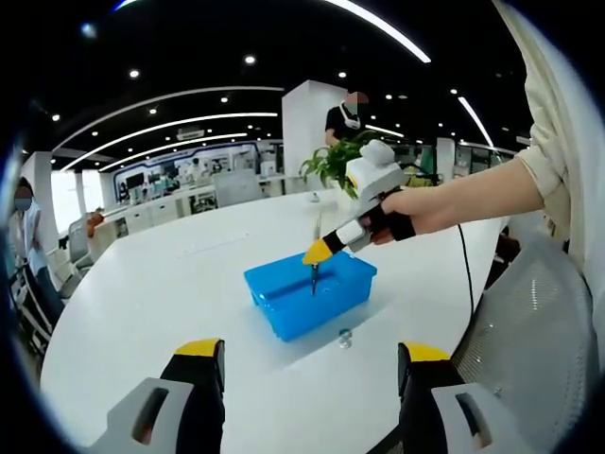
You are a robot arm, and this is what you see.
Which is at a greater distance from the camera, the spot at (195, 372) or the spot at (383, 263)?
spot at (383, 263)
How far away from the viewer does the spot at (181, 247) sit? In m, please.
0.532
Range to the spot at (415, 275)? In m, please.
0.352
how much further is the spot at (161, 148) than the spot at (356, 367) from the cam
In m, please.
3.307
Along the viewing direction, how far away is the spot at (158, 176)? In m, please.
3.600
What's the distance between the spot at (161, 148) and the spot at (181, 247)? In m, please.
5.134
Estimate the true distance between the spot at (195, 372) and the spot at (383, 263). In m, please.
0.395
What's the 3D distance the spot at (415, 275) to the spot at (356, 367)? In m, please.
0.235
